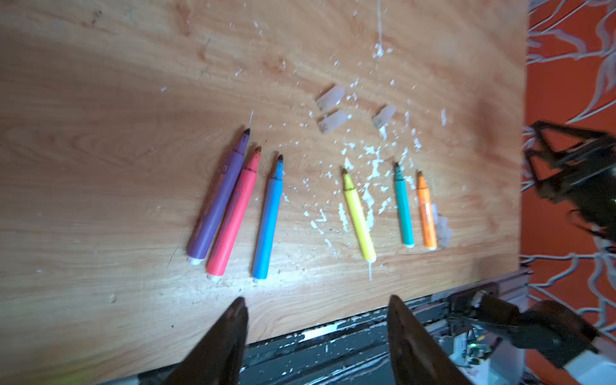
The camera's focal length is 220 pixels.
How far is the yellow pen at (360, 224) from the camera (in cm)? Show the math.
Physical size ≈ 12.2 cm
Edge pixels: (344, 170), (372, 263)
Apparent size = √((372 − 344)² + (263 − 170)²) = 97 px
Distance from the camera = focal length × physical size ÷ apparent size = 220 × 12.2 ÷ 97 = 27.7 cm
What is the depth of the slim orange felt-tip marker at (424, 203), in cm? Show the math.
Physical size ≈ 12.3 cm
Edge pixels: (420, 171), (431, 249)
Apparent size = √((431 − 420)² + (249 − 171)²) = 79 px
Distance from the camera = focal length × physical size ÷ apparent size = 220 × 12.3 ÷ 79 = 34.3 cm
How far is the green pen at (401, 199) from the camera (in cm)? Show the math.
Physical size ≈ 12.3 cm
Edge pixels: (396, 162), (409, 248)
Apparent size = √((409 − 396)² + (248 − 162)²) = 87 px
Distance from the camera = focal length × physical size ÷ apparent size = 220 × 12.3 ÷ 87 = 31.1 cm
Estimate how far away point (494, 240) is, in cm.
50.1
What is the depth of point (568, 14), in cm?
58.2
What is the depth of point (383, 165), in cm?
31.7
